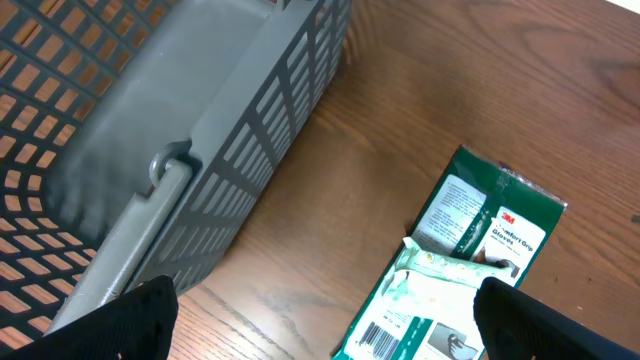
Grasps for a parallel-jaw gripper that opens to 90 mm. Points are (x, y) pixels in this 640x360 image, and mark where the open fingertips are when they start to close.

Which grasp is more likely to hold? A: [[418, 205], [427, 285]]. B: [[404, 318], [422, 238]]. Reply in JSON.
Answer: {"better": "B", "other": "finger_hits_object"}

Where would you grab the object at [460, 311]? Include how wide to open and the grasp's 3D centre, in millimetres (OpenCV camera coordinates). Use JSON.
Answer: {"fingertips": [[438, 331], [456, 250]], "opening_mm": 90, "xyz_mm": [138, 121, 359]}

